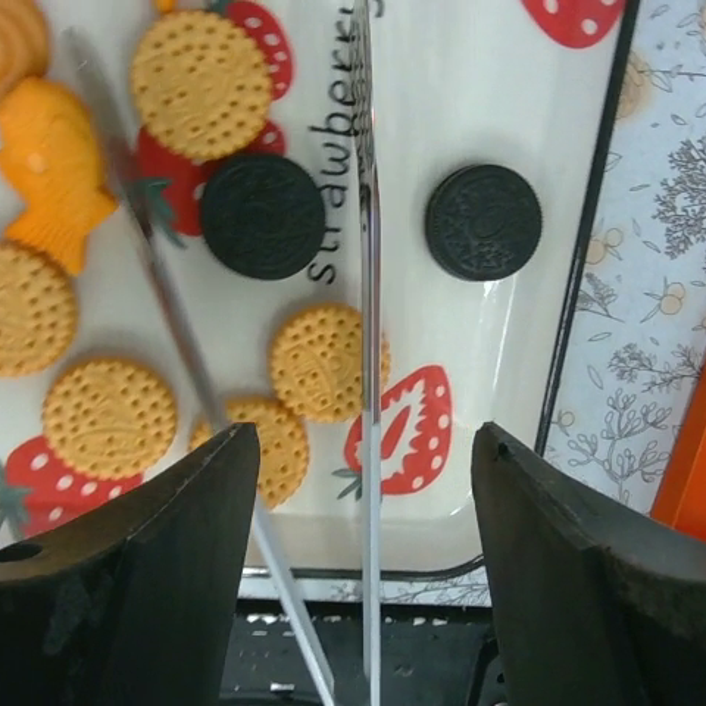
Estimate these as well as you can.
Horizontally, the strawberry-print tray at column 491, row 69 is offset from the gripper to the right.
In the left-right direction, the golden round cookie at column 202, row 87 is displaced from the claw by 0.056 m to the left.
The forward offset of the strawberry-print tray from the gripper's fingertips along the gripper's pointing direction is 0.162 m.
